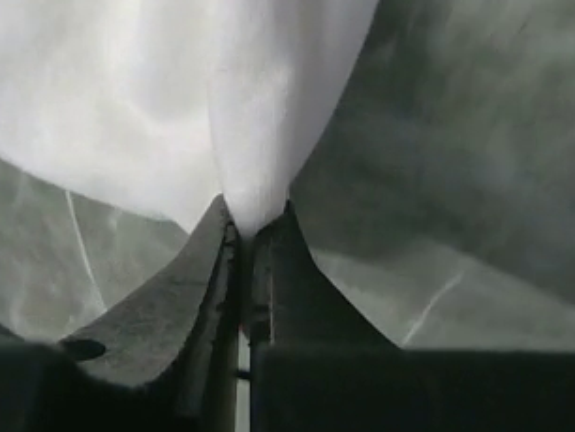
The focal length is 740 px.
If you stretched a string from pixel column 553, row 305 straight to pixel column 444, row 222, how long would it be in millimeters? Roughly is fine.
My estimate is 26 millimeters.
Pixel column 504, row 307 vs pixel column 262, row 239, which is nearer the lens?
Pixel column 262, row 239 is closer to the camera.
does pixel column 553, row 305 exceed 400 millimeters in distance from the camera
No
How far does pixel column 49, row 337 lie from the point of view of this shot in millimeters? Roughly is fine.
I'd say 297 millimeters.
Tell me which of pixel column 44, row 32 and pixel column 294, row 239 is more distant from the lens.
Pixel column 44, row 32, I'd say.
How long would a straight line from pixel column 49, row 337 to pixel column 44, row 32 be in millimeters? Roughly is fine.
Somewhere around 160 millimeters.
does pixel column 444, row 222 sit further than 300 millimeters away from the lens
No
